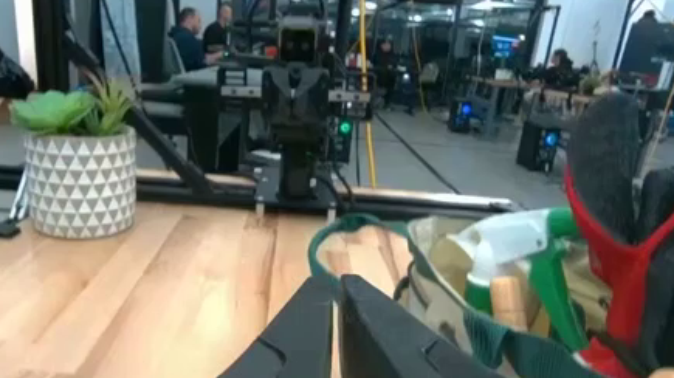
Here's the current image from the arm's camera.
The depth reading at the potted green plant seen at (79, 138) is 57 cm.
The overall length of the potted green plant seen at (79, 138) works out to 18 cm.
